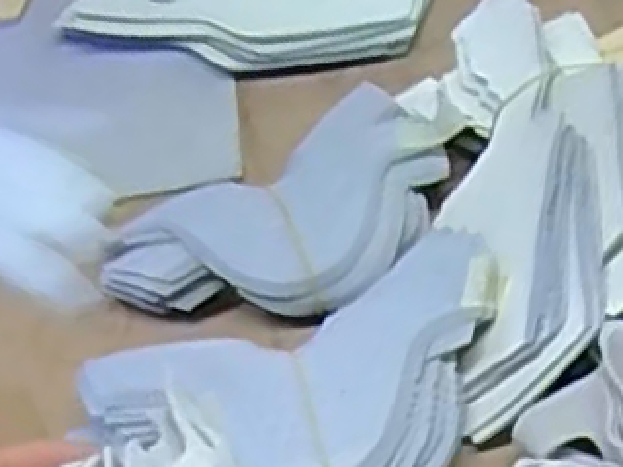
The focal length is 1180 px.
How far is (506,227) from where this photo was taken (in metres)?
0.51

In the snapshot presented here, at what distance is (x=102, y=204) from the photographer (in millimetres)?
595

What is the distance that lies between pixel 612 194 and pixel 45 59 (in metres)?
0.36

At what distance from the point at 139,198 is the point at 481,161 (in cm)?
17.3

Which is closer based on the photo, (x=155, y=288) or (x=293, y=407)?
(x=293, y=407)

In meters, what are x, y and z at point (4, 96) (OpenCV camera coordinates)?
(-0.173, -0.077, 0.674)

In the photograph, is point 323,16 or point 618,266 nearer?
point 618,266

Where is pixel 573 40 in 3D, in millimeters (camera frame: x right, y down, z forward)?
(132, -97, 600)

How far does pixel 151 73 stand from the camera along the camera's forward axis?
0.68 meters

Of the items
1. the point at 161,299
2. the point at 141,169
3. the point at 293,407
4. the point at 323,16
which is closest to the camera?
the point at 293,407

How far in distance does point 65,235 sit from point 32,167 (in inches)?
2.12

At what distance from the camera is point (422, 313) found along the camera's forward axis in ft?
1.57

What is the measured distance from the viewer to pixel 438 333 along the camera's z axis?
471 mm

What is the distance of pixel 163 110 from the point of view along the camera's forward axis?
2.140 ft

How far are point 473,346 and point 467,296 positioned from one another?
0.02 m

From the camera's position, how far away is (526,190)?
0.51 meters

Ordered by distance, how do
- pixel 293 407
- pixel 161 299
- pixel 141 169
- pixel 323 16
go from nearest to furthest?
1. pixel 293 407
2. pixel 161 299
3. pixel 141 169
4. pixel 323 16

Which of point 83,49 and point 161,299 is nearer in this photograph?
point 161,299

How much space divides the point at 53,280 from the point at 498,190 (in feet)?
0.71

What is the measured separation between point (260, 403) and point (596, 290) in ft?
0.46

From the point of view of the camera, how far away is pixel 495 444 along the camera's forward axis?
0.47 meters

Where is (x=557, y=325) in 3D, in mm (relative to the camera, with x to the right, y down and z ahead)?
(97, 36, 463)

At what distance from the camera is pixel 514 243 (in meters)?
0.50
